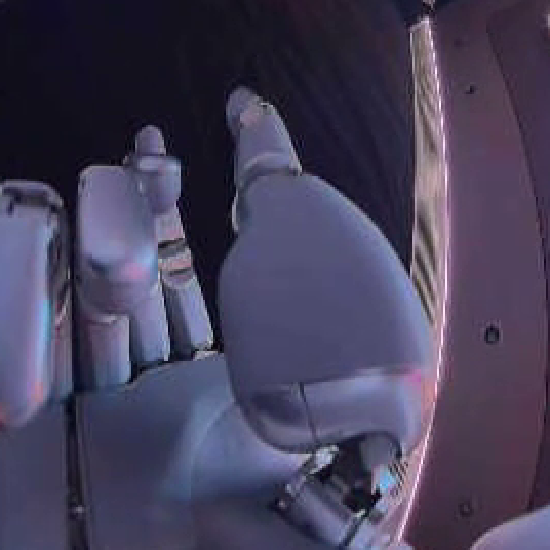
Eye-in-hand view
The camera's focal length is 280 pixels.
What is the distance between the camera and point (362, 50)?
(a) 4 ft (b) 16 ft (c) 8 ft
a
